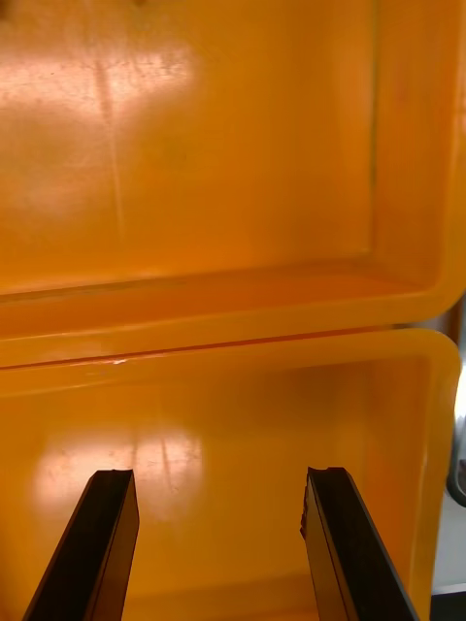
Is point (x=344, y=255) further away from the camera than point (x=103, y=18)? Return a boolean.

True

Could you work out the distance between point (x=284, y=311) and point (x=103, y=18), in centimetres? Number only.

17.8

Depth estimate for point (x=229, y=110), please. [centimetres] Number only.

21.3

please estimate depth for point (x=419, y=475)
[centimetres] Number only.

21.9

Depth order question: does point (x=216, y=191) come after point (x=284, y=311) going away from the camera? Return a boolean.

True

